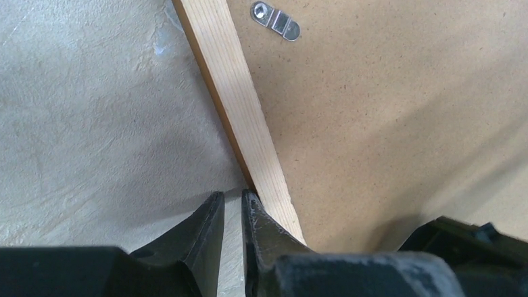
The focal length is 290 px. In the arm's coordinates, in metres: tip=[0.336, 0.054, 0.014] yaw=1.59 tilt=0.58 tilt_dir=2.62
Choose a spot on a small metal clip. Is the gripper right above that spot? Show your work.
Small metal clip: at (266, 15)
Going straight down, the gripper lands at: (230, 192)
Offset right in the image ≈ 0.017 m
Offset up in the image ≈ 0.085 m
Image right, in the arm's axes = (cos(yaw), sin(yaw)) = (cos(1.59), sin(1.59)) = (-0.019, 1.000)
Image up, in the arm's axes = (-sin(yaw), cos(yaw)) = (-1.000, -0.019)
Move = offset right × image right + offset up × image up = 0.017 × (-0.019, 1.000) + 0.085 × (-1.000, -0.019) = (-0.085, 0.015) m
Target = tip + move = (0.336, 0.054) + (-0.085, 0.015) = (0.251, 0.069) m
Distance to move = √((-0.085)² + 0.015²) = 0.086 m
Lined up (within 0.02 m)? 0.086 ≥ 0.02, so no
